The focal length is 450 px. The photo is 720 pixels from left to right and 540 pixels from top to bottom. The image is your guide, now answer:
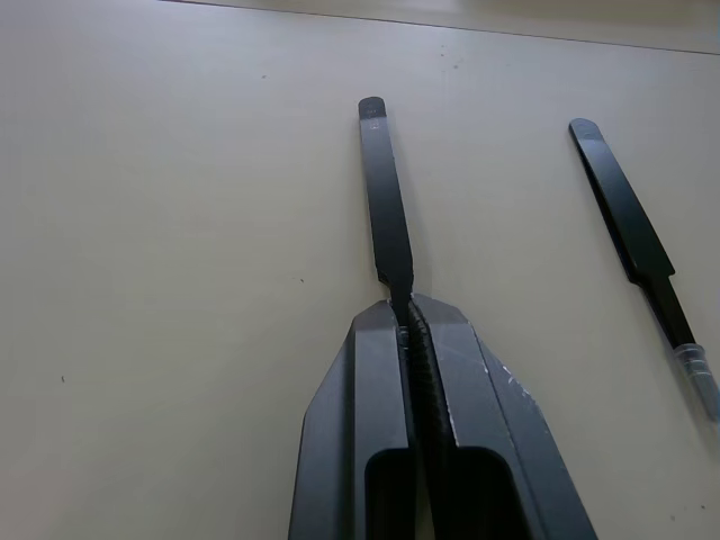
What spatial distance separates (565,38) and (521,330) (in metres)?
0.151

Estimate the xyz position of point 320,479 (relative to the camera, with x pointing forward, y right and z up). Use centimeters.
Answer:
(5.7, -0.5, -2.8)

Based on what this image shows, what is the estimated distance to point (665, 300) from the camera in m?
0.104

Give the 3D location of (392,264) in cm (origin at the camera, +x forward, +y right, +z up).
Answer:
(10.7, 0.7, 0.1)

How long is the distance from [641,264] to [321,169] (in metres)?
0.089

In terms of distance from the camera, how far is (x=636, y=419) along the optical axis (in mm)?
88

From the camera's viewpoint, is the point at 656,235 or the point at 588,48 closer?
the point at 656,235

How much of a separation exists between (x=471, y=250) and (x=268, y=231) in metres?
0.052

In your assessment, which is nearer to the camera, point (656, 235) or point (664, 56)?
point (656, 235)

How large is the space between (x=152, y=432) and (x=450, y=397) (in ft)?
0.190

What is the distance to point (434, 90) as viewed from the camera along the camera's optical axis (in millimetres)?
159

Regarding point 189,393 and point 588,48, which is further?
point 588,48

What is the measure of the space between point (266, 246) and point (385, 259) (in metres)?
0.030

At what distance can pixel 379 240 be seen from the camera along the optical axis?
0.112 meters

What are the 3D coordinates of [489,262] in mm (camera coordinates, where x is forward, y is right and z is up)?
(110, 32, 1)

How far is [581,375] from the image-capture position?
94mm

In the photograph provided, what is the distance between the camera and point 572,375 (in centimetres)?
9.4

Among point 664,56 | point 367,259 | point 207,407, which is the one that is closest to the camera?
point 207,407

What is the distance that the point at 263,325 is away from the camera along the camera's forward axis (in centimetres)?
10.0

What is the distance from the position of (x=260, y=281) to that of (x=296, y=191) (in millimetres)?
31

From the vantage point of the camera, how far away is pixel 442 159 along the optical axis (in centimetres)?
13.4

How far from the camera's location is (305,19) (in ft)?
0.636

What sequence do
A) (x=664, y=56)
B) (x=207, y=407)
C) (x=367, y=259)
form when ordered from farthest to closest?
(x=664, y=56) → (x=367, y=259) → (x=207, y=407)
